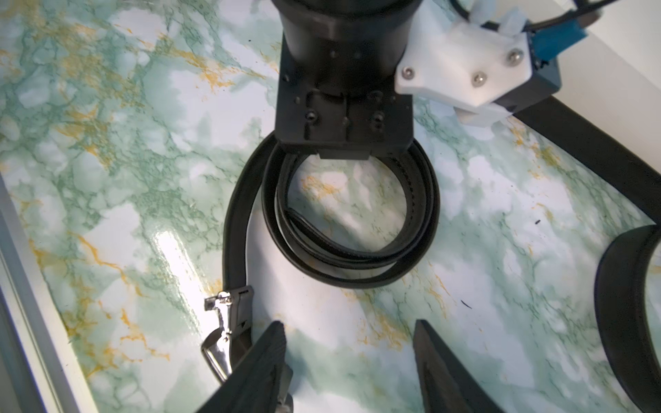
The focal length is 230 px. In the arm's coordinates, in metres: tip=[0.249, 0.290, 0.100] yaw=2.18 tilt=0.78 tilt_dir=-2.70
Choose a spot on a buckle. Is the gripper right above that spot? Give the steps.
Buckle: at (222, 335)
Going straight down, the gripper lands at: (325, 308)
Error right in the picture ≈ -0.068 m
Error up in the picture ≈ -0.014 m
Picture right, in the arm's axes = (cos(yaw), sin(yaw)) = (cos(2.18), sin(2.18)) = (-0.572, 0.820)
Picture up, in the arm's axes = (-sin(yaw), cos(yaw)) = (-0.820, -0.572)
Move = error right · picture right + error up · picture up = -0.068 · (-0.572, 0.820) + (-0.014) · (-0.820, -0.572) = (0.050, -0.048) m
Goal = tip + move = (0.249, 0.290) + (0.050, -0.048) = (0.299, 0.242) m
Length of the move = √(0.050² + (-0.048)²) = 0.069 m
Lined up (within 0.02 m)? 0.069 ≥ 0.02, so no
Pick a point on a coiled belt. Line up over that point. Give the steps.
Coiled belt: at (343, 266)
Going straight down, the gripper lands at: (325, 308)
Error right in the picture ≈ 0.011 m
Error up in the picture ≈ 0.028 m
Picture right, in the arm's axes = (cos(yaw), sin(yaw)) = (cos(2.18), sin(2.18)) = (-0.572, 0.820)
Picture up, in the arm's axes = (-sin(yaw), cos(yaw)) = (-0.820, -0.572)
Move = error right · picture right + error up · picture up = 0.011 · (-0.572, 0.820) + 0.028 · (-0.820, -0.572) = (-0.029, -0.007) m
Goal = tip + move = (0.249, 0.290) + (-0.029, -0.007) = (0.220, 0.283) m
Length of the move = √((-0.029)² + (-0.007)²) = 0.030 m
Lined up before the move (within 0.02 m)? 0.030 ≥ 0.02, so no
